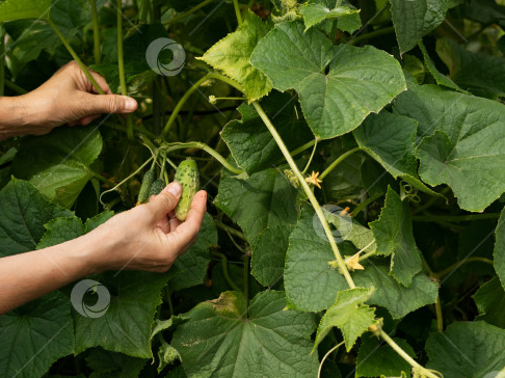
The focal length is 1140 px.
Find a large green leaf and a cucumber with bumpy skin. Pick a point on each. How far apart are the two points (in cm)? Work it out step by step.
Large green leaf: pixel (472, 143), depth ≈ 144.3 cm
Cucumber with bumpy skin: pixel (187, 186), depth ≈ 149.1 cm
Gap in the image plane ≈ 36.2 cm
Depth gap = 149.1 - 144.3 = 4.8 cm
Straight-line distance = sqrt(gap in the image plane^2 + depth gap^2) = sqrt(36.2^2 + 4.8^2) = 36.5 cm
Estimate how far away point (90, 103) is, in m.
1.544
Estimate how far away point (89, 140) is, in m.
1.579
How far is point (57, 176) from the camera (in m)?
1.586
